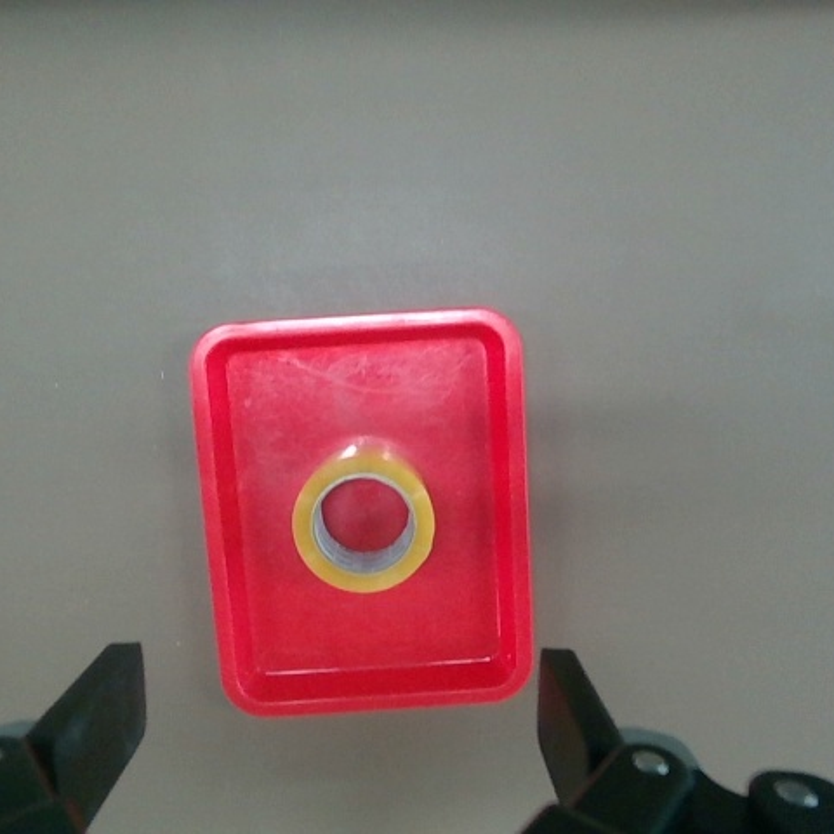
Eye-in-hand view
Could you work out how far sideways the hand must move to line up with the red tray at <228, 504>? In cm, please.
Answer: 12.2cm to the left, more or less.
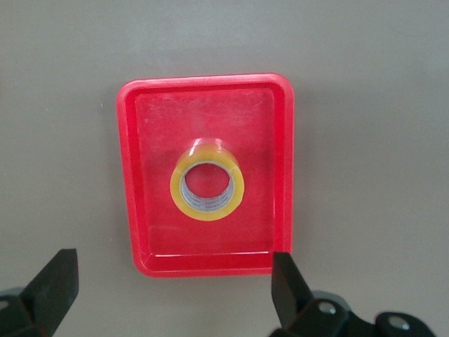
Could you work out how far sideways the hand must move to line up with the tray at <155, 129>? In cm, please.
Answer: 5.7cm to the left, more or less.
